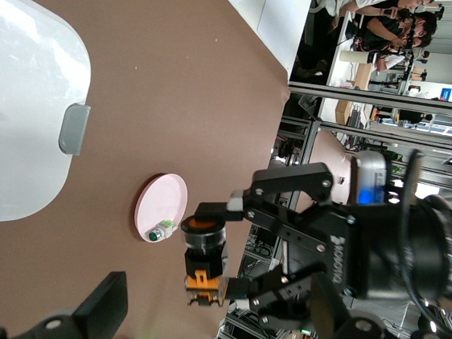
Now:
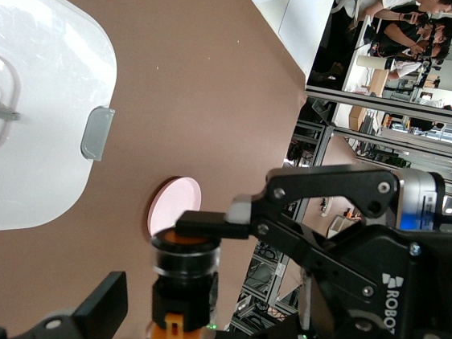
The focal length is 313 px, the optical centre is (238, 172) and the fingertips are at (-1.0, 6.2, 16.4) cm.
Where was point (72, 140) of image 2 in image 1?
[50, 136]
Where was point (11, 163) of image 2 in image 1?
out of view
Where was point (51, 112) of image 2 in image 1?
[27, 109]
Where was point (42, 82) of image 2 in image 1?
[16, 80]
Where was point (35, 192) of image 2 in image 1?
[14, 186]
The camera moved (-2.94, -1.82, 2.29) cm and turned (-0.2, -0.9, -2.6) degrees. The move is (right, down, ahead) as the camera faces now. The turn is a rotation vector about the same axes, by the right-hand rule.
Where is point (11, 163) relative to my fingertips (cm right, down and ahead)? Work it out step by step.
Same point in image 1: out of view, so can't triangulate
Depth: about 29.6 cm
Right of the camera: about -21.7 cm
Down from the camera: about -0.8 cm
From the fingertips = (right, down, depth) - fingertips = (-21.7, -0.8, 29.6) - (-1.0, 6.2, 16.4) = (-20.7, -7.0, 13.2) cm
Between the fingers? no
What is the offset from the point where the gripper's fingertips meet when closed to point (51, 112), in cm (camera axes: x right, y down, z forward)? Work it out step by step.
Same point in image 1: (27, 109)
Lens distortion: small, but the point shifts too little to triangulate reliably
Depth: about 31.3 cm
Right of the camera: about -18.9 cm
Down from the camera: about -6.1 cm
From the fingertips = (right, down, depth) - fingertips = (-18.9, -6.1, 31.3) - (-1.0, 6.2, 16.4) = (-17.9, -12.3, 14.9) cm
Between the fingers? no
